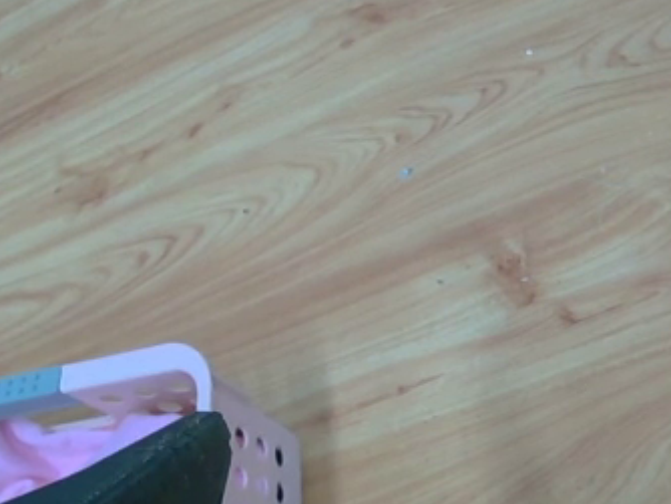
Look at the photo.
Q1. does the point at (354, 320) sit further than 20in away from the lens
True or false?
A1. false

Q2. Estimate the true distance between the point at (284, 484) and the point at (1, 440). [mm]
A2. That's roughly 115mm.

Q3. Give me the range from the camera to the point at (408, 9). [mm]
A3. Depth: 428mm.

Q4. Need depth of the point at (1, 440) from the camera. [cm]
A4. Approximately 32.8cm.

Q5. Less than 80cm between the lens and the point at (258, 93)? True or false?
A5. true

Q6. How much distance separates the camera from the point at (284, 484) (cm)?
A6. It's roughly 31.4cm from the lens.

